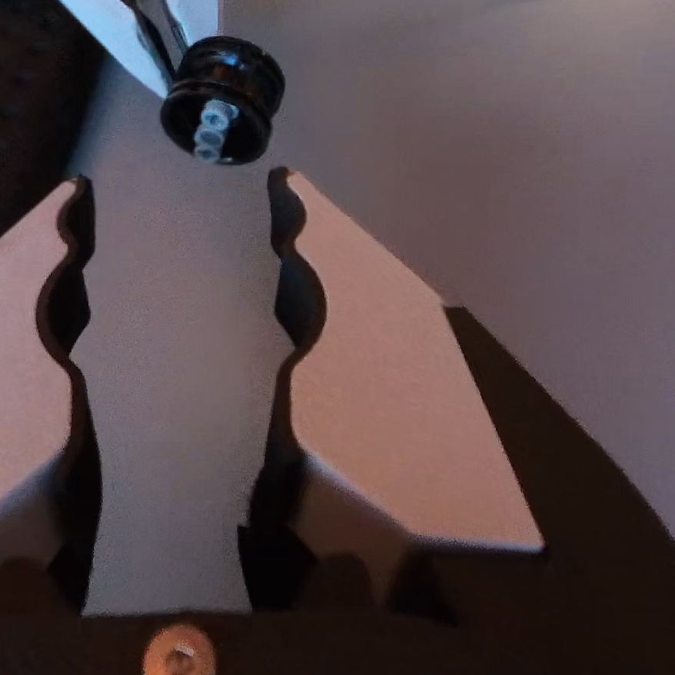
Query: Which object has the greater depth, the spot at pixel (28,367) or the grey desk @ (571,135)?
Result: grey desk @ (571,135)
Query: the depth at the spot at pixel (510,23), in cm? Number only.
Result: 23.8
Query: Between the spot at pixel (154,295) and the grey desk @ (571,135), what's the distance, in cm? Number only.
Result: 14.3
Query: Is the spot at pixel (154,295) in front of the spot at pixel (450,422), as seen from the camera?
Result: no
